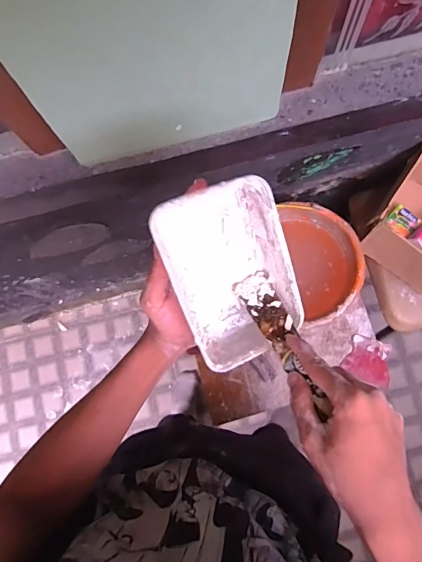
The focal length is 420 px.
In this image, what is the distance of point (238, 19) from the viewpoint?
454 millimetres

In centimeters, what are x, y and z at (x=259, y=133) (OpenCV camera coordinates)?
(7.8, -23.4, 65.5)

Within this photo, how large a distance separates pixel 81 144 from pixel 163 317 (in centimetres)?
33.8

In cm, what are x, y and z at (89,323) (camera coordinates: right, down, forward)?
(-44.8, 15.7, 158.7)

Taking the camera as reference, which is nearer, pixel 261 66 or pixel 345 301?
pixel 261 66

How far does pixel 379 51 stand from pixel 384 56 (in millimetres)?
13

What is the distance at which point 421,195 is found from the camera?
102.3 cm

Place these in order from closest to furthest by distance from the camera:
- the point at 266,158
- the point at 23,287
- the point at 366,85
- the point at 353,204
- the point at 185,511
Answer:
the point at 185,511, the point at 366,85, the point at 266,158, the point at 353,204, the point at 23,287

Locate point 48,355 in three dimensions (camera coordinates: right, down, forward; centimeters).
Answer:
(-59.3, 27.1, 157.7)

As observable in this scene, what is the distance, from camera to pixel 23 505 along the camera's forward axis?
397mm

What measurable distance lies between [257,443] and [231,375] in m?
0.50

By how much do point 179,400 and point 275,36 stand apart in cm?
123.0

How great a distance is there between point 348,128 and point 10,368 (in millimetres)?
1418

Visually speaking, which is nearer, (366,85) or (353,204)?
(366,85)

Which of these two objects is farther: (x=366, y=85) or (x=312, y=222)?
(x=312, y=222)

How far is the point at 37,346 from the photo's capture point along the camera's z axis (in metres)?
1.57

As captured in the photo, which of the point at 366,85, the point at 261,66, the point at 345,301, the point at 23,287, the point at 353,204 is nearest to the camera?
the point at 261,66

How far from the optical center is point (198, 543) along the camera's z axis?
0.37 meters

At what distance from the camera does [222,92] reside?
56.6 centimetres

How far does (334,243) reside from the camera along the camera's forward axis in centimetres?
93.9

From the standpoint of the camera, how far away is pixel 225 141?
65.6 centimetres

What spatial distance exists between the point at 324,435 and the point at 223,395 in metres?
0.74

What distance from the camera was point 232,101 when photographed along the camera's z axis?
0.59m
